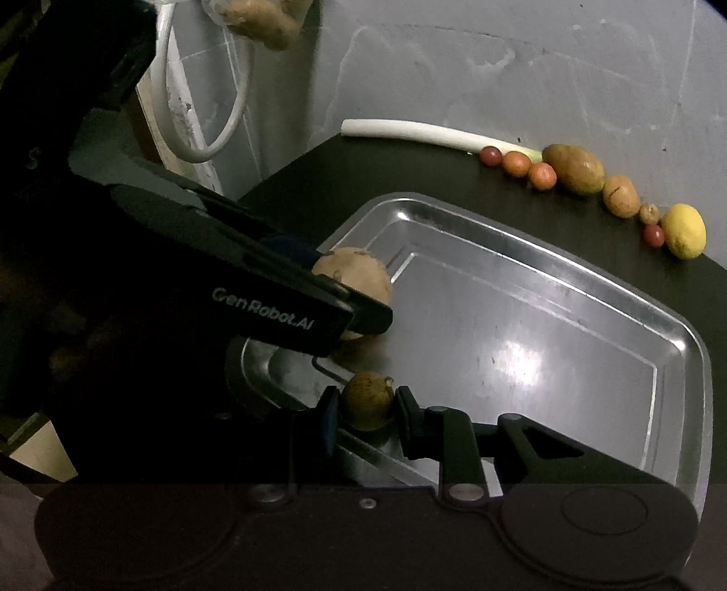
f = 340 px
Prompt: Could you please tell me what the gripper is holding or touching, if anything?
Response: A small round brownish object

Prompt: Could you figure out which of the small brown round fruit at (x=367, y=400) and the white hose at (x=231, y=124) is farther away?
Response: the white hose

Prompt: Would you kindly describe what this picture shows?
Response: A black gripper holds a small round object over the edge of a metal tray on a dark table, with several round, fruit-like items and a long pale green-and-white item lying near a grey wall.

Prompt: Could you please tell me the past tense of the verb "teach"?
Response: Taught

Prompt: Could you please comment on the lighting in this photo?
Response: The scene is rather dim, with a bright reflection on the metal tray.

